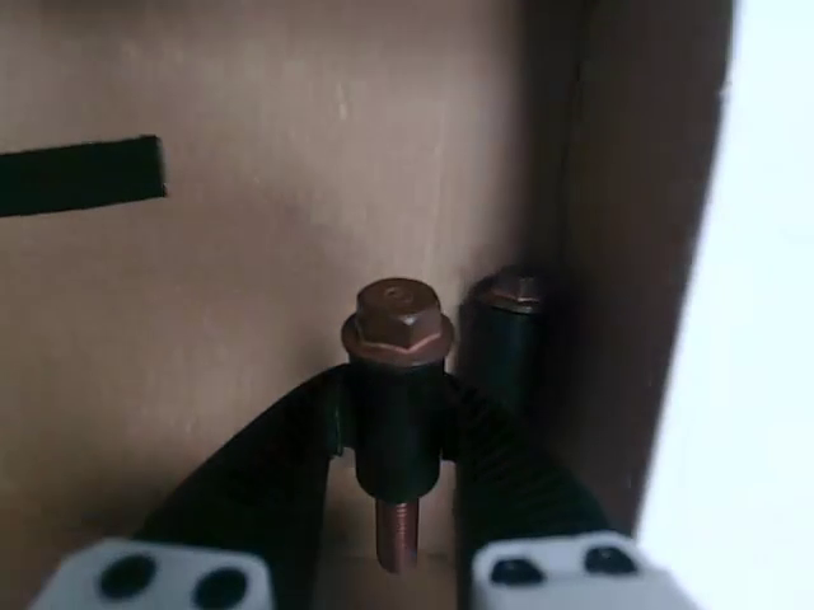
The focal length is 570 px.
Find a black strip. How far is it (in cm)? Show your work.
Location: (76, 176)
Endpoints: (76, 145), (84, 209)
Span in the image = sqrt((84 - 76)^2 + (209 - 145)^2) = 64 px
Actual span ≈ 1.9 cm
Depth = focal length * actual span / span in the image = 570 * 1.9 / 64 = 16.9 cm
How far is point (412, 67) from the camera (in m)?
0.167
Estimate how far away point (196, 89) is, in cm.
16.7
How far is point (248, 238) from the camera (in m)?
0.171
